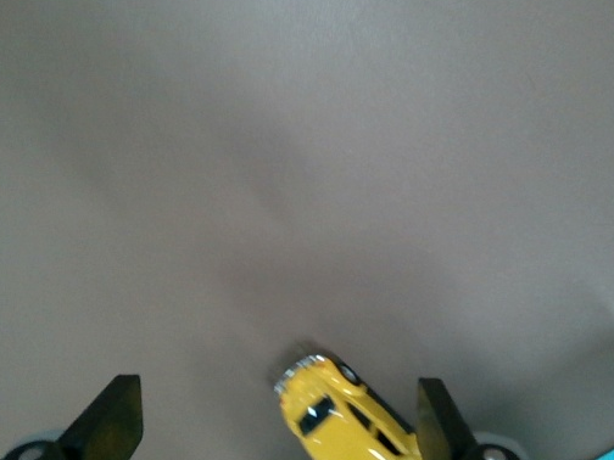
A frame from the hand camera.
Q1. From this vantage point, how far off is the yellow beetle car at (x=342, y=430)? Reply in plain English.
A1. The yellow beetle car at (x=342, y=430) has a depth from the camera of 10.1 inches.

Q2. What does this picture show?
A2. A yellow toy car sits on a plain grey surface near the right-hand of two dark gripper fingers, with a bit of something cyan at the lower right edge.

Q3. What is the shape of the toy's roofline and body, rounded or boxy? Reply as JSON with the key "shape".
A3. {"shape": "rounded"}

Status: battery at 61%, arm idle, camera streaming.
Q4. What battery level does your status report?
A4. The battery is at 61%.

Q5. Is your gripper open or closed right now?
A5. My gripper is open.

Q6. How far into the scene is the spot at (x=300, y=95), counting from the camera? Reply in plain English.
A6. The image puts the spot at (x=300, y=95) at a depth of 10.3 inches.

